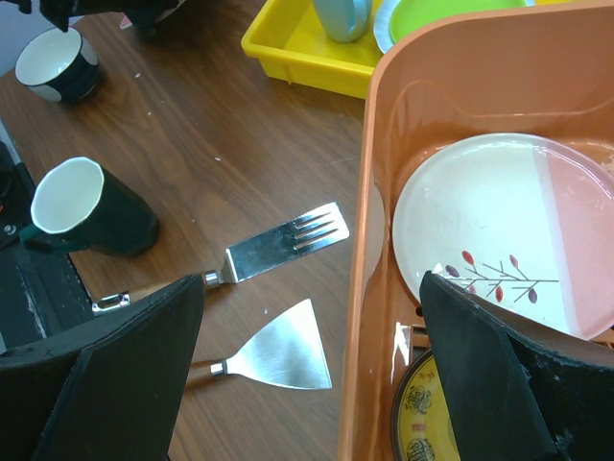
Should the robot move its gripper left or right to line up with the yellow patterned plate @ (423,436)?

right

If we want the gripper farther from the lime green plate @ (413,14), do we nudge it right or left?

left

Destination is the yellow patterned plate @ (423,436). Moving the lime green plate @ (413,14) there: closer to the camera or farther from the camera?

closer

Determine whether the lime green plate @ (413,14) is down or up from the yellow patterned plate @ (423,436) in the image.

up

